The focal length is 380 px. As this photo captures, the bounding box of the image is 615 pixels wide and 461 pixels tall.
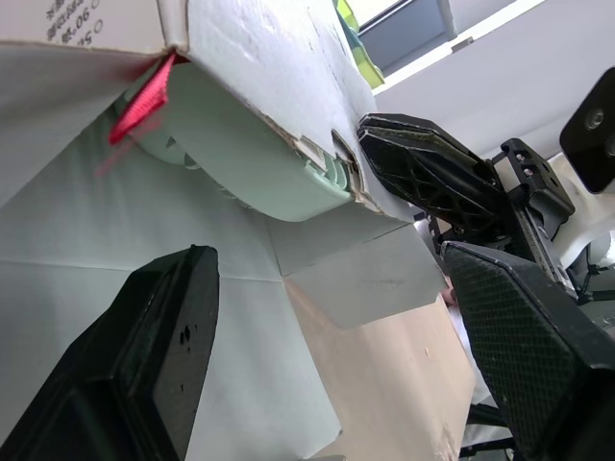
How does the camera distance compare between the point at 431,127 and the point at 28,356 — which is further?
the point at 431,127

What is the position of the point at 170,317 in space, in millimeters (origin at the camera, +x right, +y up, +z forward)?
(-24, -15, 65)

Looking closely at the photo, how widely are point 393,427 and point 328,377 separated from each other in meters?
0.084

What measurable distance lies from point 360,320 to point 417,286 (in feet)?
0.151

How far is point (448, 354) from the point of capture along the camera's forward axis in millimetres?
478

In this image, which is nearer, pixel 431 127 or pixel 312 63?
pixel 312 63

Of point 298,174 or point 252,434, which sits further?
point 252,434

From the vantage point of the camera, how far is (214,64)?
60 millimetres

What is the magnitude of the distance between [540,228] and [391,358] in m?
0.182

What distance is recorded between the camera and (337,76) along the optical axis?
149 mm

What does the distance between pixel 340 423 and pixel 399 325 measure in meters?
0.173

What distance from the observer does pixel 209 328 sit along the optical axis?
89 millimetres

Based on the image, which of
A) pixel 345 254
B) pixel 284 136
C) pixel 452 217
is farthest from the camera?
pixel 345 254

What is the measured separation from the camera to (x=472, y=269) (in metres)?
0.086

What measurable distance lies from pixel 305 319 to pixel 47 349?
0.138 m

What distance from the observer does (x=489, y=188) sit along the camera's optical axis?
0.165 metres

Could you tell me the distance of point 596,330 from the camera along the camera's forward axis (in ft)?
0.195

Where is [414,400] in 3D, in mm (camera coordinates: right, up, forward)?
(89, -142, 311)

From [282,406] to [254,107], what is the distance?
138mm

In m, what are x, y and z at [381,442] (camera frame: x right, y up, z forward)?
(0.046, -0.132, 0.232)

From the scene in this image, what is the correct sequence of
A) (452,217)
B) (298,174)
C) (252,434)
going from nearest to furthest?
(298,174), (252,434), (452,217)

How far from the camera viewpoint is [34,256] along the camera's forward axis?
102 millimetres

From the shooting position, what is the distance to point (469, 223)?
0.564 ft
